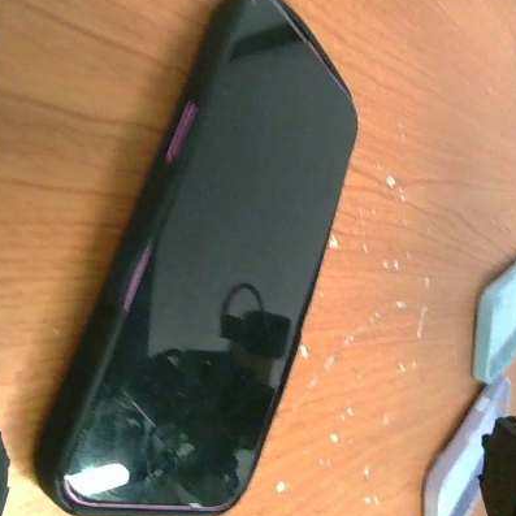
Q: If the gripper's fingertips are the origin and the axes are the camera's (x forward, y right, z up), what are the phone's coordinates in mm?
A: (38, -22, -7)
